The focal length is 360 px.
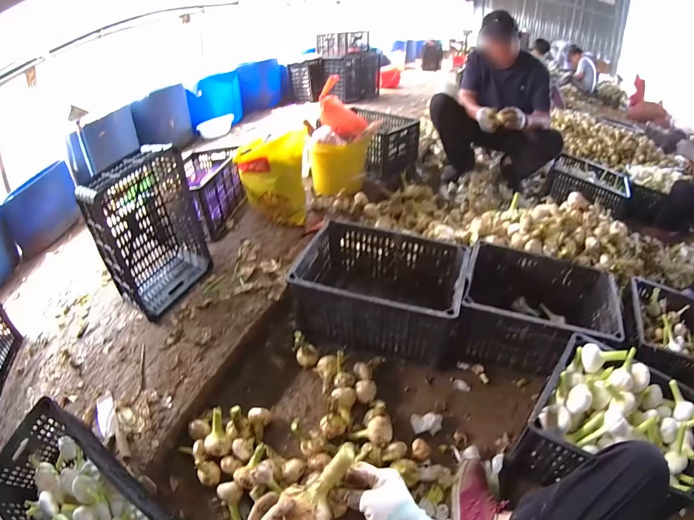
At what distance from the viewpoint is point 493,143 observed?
1688mm

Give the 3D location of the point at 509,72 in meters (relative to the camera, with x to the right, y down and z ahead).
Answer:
(0.756, -0.972, 1.473)

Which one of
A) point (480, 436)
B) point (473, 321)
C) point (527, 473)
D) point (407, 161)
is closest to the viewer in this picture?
point (527, 473)

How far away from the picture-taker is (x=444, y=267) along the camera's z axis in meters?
1.046

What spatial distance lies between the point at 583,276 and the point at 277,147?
3.603 ft

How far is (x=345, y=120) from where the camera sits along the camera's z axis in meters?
1.354

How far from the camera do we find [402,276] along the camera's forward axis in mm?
1131

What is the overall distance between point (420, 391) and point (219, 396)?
557 mm

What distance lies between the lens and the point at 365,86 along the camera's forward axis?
3115mm

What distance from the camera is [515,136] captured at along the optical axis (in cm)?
154.7

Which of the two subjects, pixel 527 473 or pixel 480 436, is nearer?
pixel 527 473

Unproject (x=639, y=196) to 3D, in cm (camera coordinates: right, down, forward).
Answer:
(157.2, -41.2, 145.0)

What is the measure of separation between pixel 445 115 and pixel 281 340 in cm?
129.0

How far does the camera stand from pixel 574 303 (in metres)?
0.965

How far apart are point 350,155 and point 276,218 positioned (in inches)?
15.93

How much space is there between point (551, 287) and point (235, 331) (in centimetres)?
96.1

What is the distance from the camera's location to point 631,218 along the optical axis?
4.789 feet

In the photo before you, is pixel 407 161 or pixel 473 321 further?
pixel 407 161

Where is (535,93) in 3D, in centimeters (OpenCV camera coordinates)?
(89.2, -87.6, 147.3)

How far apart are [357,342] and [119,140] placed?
204.4 cm

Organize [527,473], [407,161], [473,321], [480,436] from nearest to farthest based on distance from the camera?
[527,473] → [480,436] → [473,321] → [407,161]

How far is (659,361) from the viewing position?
64.5cm
